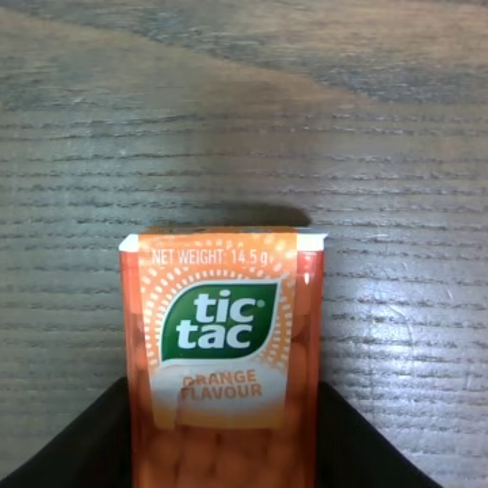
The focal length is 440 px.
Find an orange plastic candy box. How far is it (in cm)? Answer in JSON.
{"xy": [221, 283], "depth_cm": 7.8}
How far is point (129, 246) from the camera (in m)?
0.08
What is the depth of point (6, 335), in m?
0.10
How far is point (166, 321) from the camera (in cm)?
7.9
